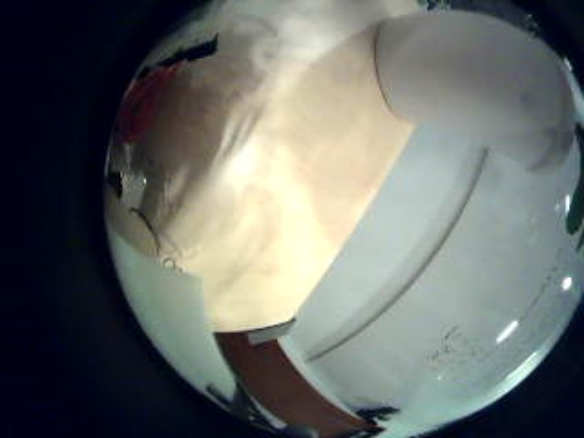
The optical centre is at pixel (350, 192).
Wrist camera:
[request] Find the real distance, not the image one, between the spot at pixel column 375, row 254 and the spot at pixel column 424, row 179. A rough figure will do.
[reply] 45 centimeters
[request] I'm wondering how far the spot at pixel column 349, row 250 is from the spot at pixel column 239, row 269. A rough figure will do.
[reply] 67 centimeters
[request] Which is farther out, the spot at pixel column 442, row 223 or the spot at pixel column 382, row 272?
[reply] the spot at pixel column 382, row 272
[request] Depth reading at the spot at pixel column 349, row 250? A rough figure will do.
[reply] 74 centimeters
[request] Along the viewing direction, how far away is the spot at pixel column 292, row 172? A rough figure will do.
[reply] 12 centimeters
